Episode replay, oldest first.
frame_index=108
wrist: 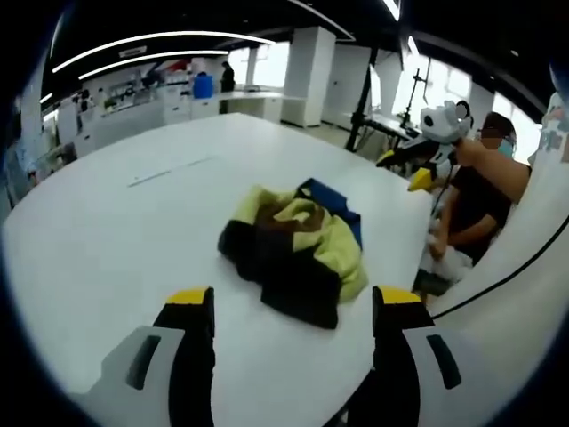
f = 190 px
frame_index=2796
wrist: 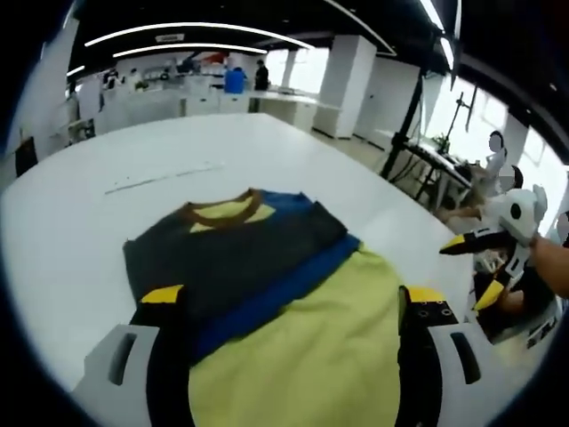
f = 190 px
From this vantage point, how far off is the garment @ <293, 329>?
166 mm.
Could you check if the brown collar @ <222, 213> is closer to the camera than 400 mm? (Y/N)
Y.
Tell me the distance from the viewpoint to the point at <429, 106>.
2828 mm.
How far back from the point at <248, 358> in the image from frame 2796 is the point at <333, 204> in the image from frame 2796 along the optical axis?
245 mm.
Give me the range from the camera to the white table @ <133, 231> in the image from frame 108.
246 mm.
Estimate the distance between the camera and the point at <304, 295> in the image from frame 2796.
200 mm.
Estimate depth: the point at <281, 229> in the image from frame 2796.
276 mm.
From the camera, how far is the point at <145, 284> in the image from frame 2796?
156 mm.
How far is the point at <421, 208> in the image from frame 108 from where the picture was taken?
449 mm.
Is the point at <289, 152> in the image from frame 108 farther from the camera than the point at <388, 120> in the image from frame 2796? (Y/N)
N.
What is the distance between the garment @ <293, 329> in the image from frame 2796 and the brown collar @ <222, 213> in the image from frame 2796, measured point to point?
195 mm.
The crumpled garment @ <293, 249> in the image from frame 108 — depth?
215 mm.
